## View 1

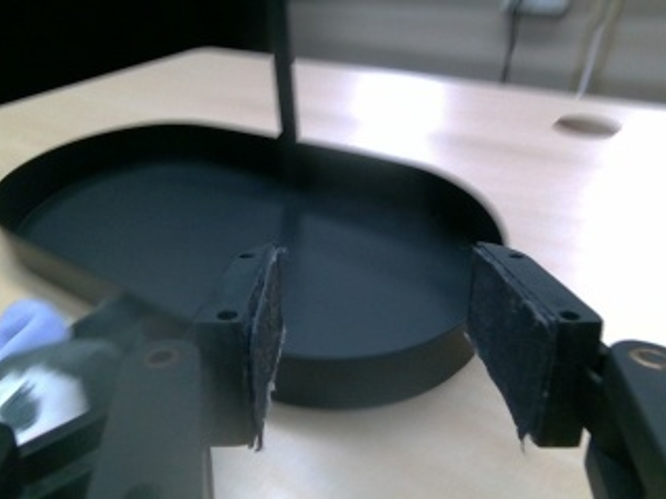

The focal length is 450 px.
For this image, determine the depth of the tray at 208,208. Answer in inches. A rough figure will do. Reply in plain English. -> The scene depth at the tray at 208,208 is 11 in.
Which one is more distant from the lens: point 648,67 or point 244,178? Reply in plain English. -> In this photo, of point 648,67 and point 244,178, the more distant one is point 648,67.
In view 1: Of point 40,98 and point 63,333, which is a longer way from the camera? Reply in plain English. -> Of point 40,98 and point 63,333, the camera is farther from point 40,98.
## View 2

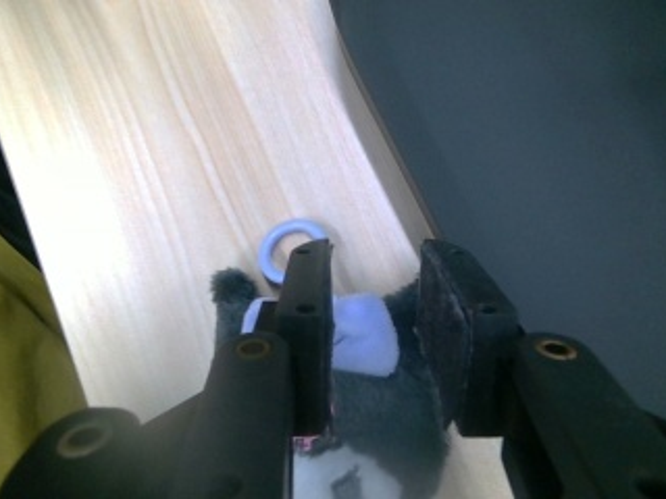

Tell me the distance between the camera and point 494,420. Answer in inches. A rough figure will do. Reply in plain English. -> Point 494,420 appears at a camera distance of 3 in.
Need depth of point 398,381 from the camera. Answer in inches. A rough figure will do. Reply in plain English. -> The depth of point 398,381 is 5 in.
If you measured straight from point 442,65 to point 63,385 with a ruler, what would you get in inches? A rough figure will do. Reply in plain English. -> The direct distance between point 442,65 and point 63,385 works out to 10 in.
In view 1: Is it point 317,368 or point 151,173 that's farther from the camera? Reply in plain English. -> Of the pair point 317,368 and point 151,173, the one farther out is point 151,173.
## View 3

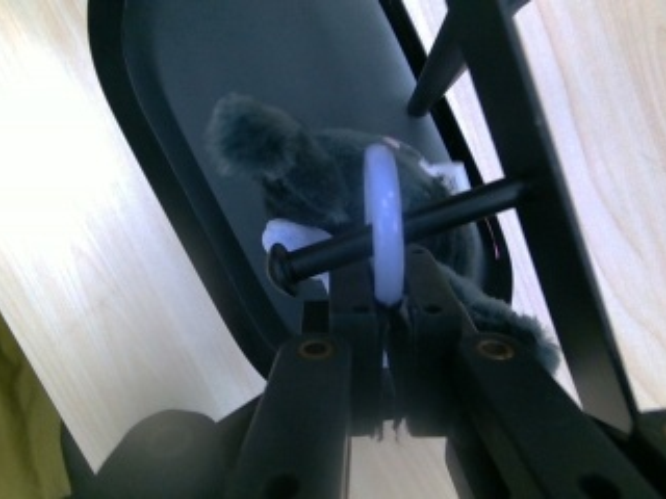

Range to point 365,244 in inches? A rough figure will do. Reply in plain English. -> Point 365,244 has a depth from the camera of 4 in.
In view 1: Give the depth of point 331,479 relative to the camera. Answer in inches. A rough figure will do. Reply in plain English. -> The estimated depth of point 331,479 from the camera is 6 in.
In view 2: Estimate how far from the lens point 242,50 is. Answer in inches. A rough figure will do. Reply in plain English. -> The z-distance from the camera to point 242,50 is 7 in.
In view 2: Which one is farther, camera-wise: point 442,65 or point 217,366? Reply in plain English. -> Comparing point 442,65 with point 217,366, the object at greater depth is point 442,65.
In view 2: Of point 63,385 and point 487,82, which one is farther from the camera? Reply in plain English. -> Of the two, point 487,82 and point 63,385, the farther is point 63,385.
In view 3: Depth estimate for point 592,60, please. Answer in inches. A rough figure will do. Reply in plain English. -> Seen from the camera, point 592,60 lies at a depth of 9 in.
